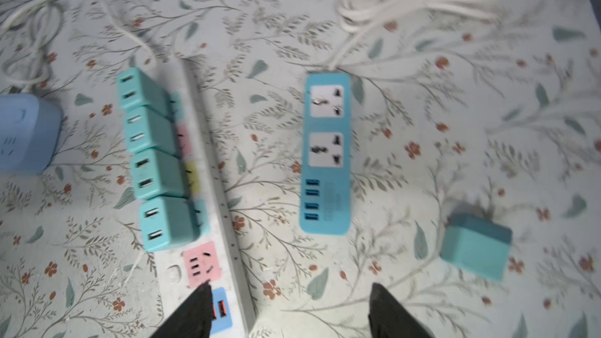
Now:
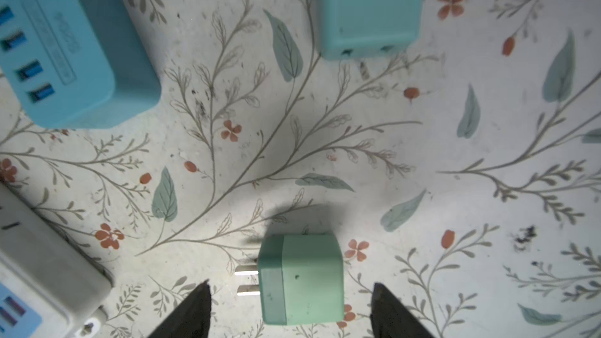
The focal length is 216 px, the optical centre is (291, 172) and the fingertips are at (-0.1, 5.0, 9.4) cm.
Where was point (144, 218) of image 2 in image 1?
[299, 290]
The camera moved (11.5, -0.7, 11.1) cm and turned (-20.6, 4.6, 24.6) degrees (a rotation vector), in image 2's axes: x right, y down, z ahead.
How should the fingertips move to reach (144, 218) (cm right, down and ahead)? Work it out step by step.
Same point in image 1: (299, 290)
Lens distortion: small
Without the rotation = (299, 290) rotated by (20.6, -4.6, -24.6) degrees = (310, 196)
Parallax in x = 310 - 144 = 166 px
Pixels from centre = 310 - 291 = 19 px
Depth = (focal length * move right - pixels from centre * move ahead) / parallax = (216 * 11.5 - 19 * 11.1) / 166 = (2484 - 210.9) / 166 = 2273.1 / 166 = 13.7 cm
Right of the camera: about -9.3 cm
Down from the camera: about 2.7 cm
Offset = (right, down, depth) - fingertips = (-9.3, 2.7, 13.7) - (-0.1, 5.0, 9.4) = (-9.2, -2.3, 4.3) cm
Between the fingers? no
